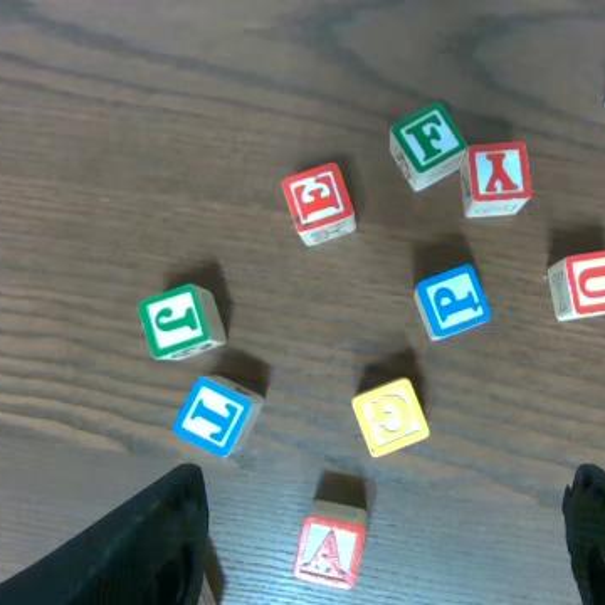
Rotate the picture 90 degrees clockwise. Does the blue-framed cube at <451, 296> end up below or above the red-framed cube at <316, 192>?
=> Below
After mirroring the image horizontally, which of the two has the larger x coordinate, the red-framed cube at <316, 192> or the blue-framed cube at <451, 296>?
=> The red-framed cube
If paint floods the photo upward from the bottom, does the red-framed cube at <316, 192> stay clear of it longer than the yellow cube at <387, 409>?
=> Yes
